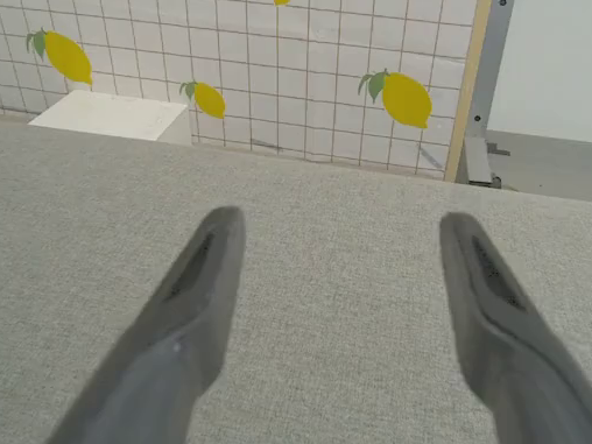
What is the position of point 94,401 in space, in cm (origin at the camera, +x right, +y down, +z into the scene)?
(-2.5, 2.2, 7.5)

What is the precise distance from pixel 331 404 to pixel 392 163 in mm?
745

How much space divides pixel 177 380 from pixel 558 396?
51 millimetres

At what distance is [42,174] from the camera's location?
42.3cm

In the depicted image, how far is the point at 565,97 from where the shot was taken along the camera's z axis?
3.382ft

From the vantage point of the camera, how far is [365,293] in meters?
0.327

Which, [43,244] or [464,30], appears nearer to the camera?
[43,244]

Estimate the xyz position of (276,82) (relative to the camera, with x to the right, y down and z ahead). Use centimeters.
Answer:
(-2.9, -23.3, 94.1)

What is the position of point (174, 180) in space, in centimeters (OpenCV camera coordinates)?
(-8.8, -3.1, 42.5)

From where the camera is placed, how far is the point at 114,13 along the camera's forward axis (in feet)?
3.074

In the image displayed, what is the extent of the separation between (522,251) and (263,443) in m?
0.209

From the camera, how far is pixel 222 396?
271 millimetres

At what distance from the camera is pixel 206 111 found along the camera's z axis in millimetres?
1009

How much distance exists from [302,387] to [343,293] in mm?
67

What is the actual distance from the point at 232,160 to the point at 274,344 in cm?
20.1

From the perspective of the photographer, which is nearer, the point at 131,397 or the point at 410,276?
the point at 131,397

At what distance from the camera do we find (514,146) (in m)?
1.118

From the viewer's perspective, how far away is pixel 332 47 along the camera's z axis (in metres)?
0.882

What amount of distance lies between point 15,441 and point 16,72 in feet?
3.174

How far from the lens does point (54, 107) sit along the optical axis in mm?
995

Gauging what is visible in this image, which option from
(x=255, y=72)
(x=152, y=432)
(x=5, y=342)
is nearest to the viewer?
(x=152, y=432)

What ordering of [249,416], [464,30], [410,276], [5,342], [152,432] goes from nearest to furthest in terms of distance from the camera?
[152,432] → [249,416] → [5,342] → [410,276] → [464,30]

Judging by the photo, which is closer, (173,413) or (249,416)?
(173,413)
